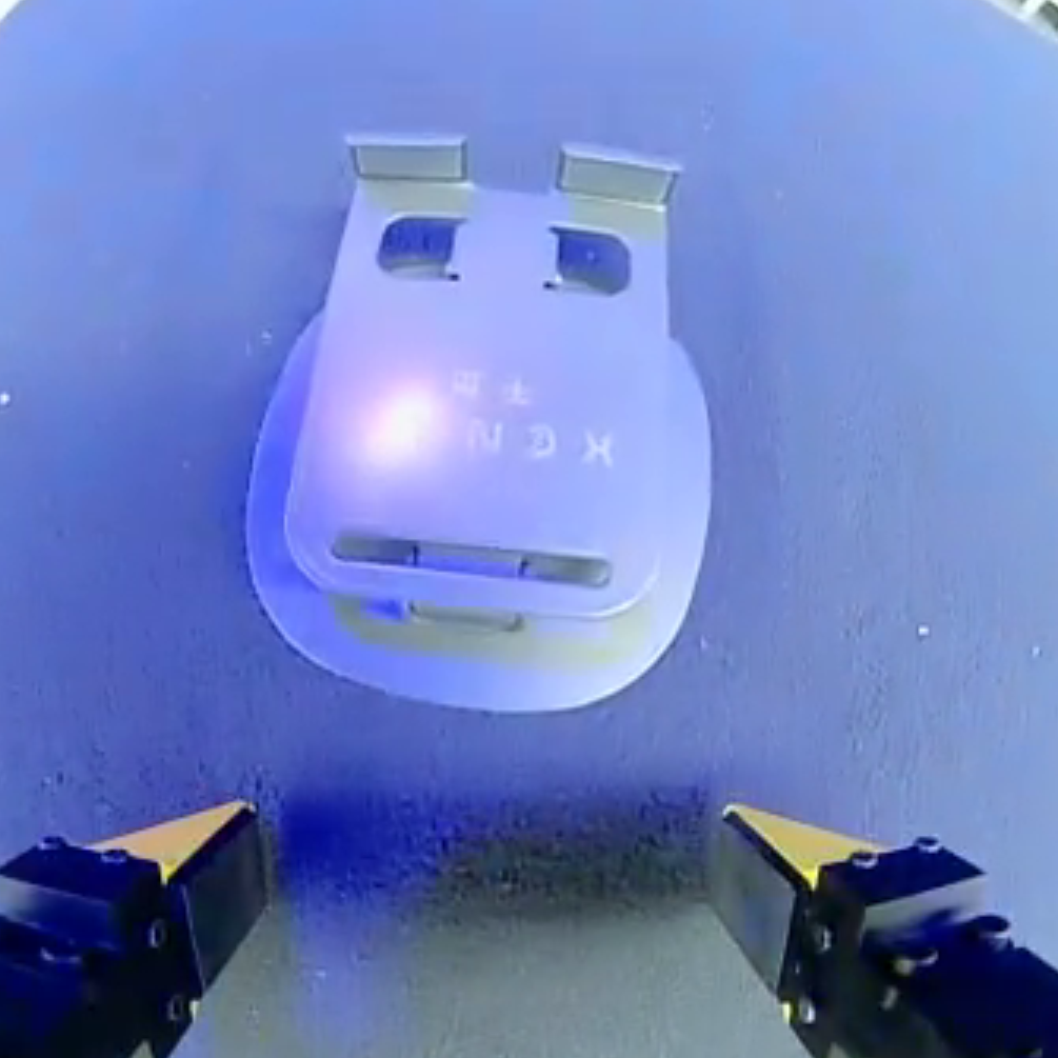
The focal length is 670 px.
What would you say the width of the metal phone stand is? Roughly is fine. approx. 82mm
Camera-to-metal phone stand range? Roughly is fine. approx. 100mm
